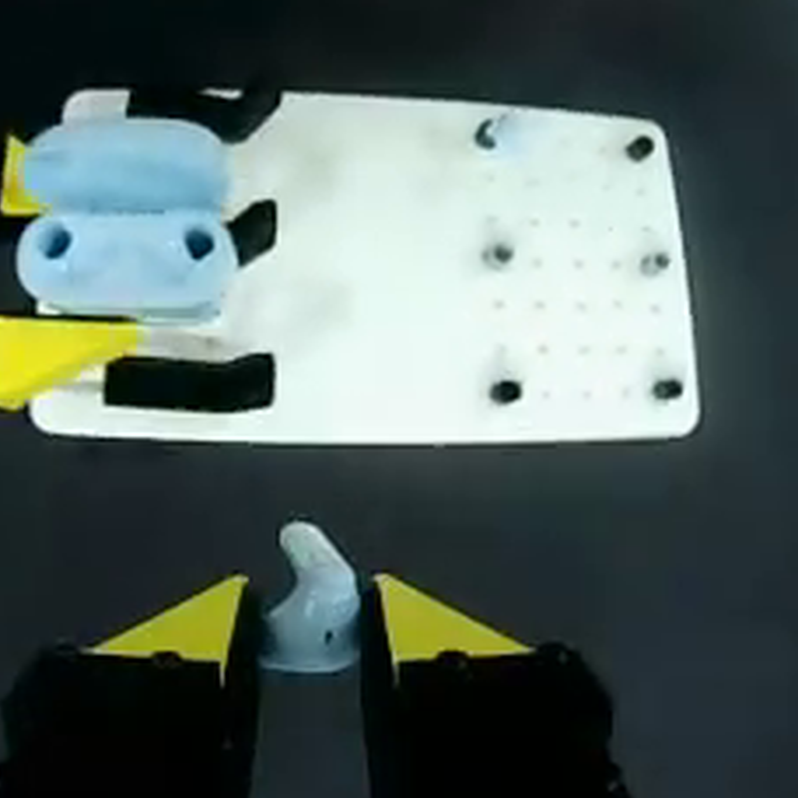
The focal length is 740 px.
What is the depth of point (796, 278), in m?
0.346
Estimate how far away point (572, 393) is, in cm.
31.4
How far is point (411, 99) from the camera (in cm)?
34.7
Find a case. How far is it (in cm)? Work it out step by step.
Location: (131, 218)
Endpoints: (125, 315), (134, 116)
Size in pixels = sqrt((134 - 125)^2 + (315 - 116)^2) = 199 px
Actual size: about 4.4 cm
Distance from the camera = focal length * actual size / size in pixels = 740 * 4.4 / 199 = 16.4 cm
